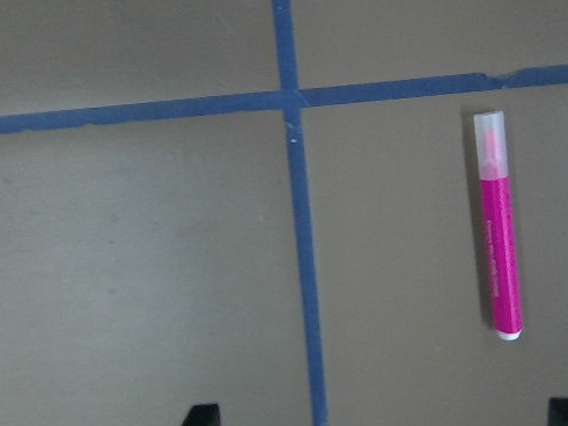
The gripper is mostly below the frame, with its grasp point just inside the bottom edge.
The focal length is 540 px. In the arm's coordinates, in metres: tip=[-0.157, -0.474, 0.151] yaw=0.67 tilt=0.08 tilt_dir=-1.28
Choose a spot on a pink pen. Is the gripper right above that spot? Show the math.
Pink pen: at (489, 123)
Where the gripper would land: (370, 264)
Error right in the picture ≈ 0.065 m
Error up in the picture ≈ 0.082 m
Picture right, in the arm's axes = (cos(yaw), sin(yaw)) = (cos(0.67), sin(0.67)) = (0.784, 0.621)
Picture up, in the arm's axes = (-sin(yaw), cos(yaw)) = (-0.621, 0.784)
Move = error right × picture right + error up × picture up = 0.065 × (0.784, 0.621) + 0.082 × (-0.621, 0.784) = (0.000, 0.105) m
Goal = tip + move = (-0.157, -0.474) + (0.000, 0.105) = (-0.157, -0.369) m
Distance to move = √(0.000² + 0.105²) = 0.105 m
Lined up (within 0.02 m)? 0.105 ≥ 0.02, so no
